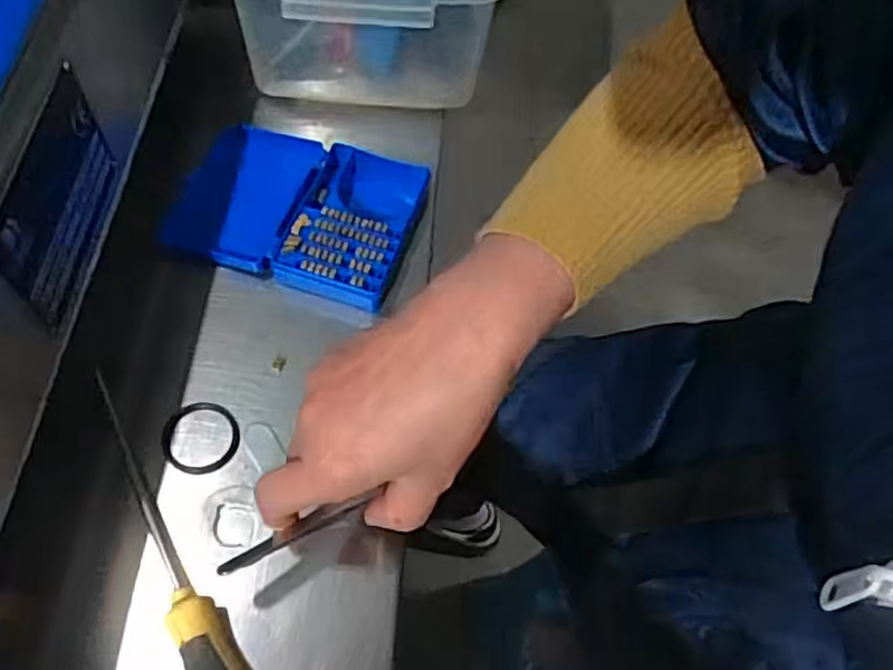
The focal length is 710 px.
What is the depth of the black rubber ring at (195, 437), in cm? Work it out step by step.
Endpoints: (161, 438), (241, 438)
Physical span ≈ 4.4 cm
Apparent span = 241 - 161 = 80 px
Depth = focal length × physical span / apparent span = 710 × 4.4 / 80 = 39.1 cm
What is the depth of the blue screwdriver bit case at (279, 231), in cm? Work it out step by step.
Endpoints: (189, 176), (410, 244)
Physical span ≈ 14.5 cm
Apparent span = √((410 - 189)² + (244 - 176)²) = 231 px
Depth = focal length × physical span / apparent span = 710 × 14.5 / 231 = 44.6 cm
